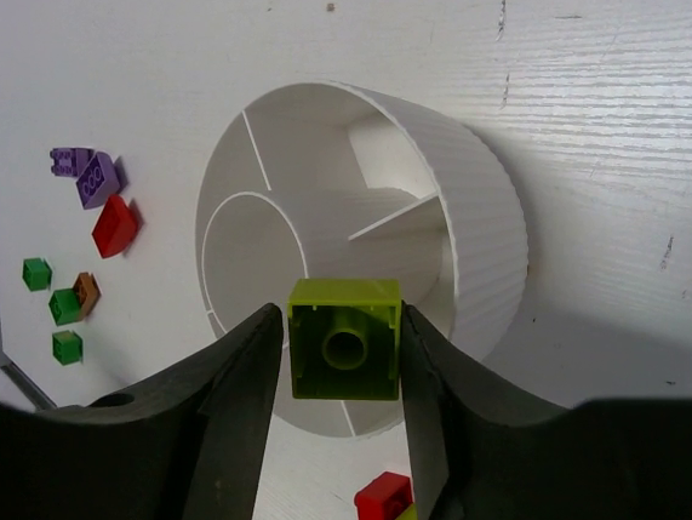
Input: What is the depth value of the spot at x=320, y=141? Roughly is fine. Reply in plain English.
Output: The distance from the camera to the spot at x=320, y=141 is 23 centimeters.
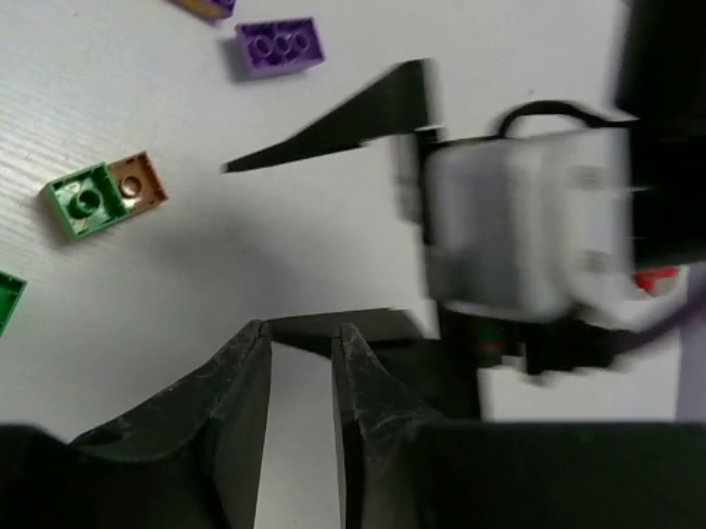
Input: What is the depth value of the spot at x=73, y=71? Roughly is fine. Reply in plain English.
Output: The distance from the camera to the spot at x=73, y=71 is 32 centimeters.
